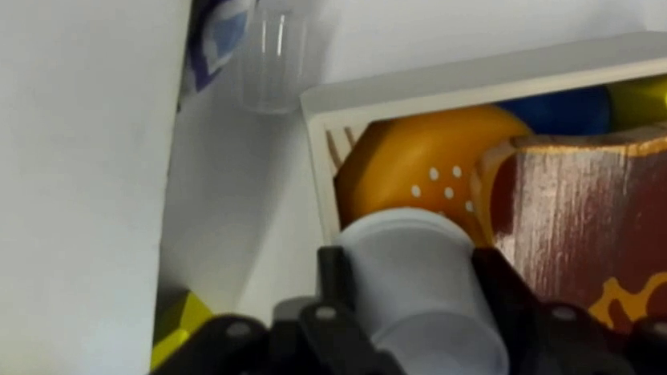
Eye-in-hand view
What's the z-distance of the point at column 429, row 293 from the camera? No need to be exact. Reply in plain English.
=> I'd estimate 14 cm.
The coffee pod at pixel column 439, row 362 to the box at pixel column 535, row 74, how far? No need to be exact. Reply in plain English.
=> They're about 9 cm apart.
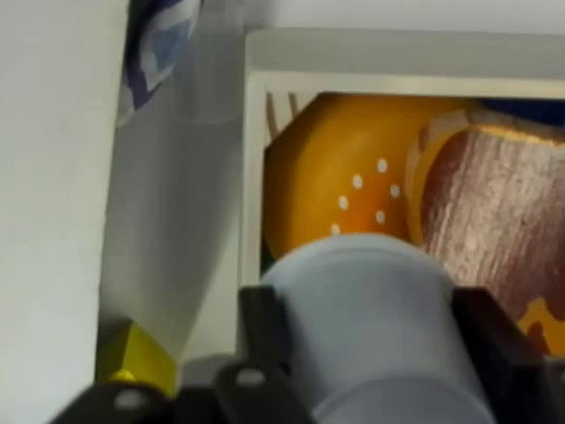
What's the z-distance of the box at pixel column 527, row 62 from the camera? No need to be exact. Reply in plain English.
=> I'd estimate 22 cm.
The coffee pod at pixel column 386, row 335 to the point at column 419, row 104, how far? No need to be exact. Reply in plain English.
=> They're about 9 cm apart.
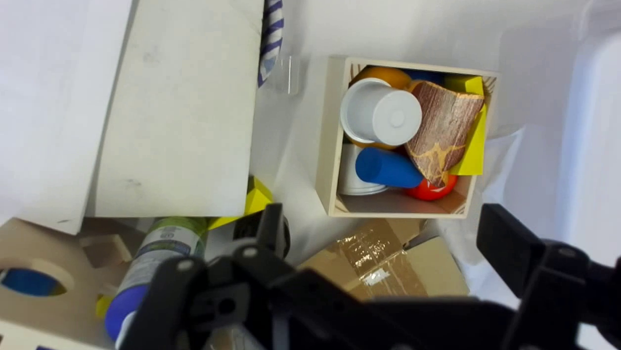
What's the z-distance of the brown cardboard at pixel column 387, row 259 from the camera? No need to be exact. Reply in plain English.
=> I'd estimate 38 cm.
The blue stick at pixel column 387, row 167 to the point at column 562, row 192, how far? No need to be exact. Reply in plain English.
=> They're about 15 cm apart.
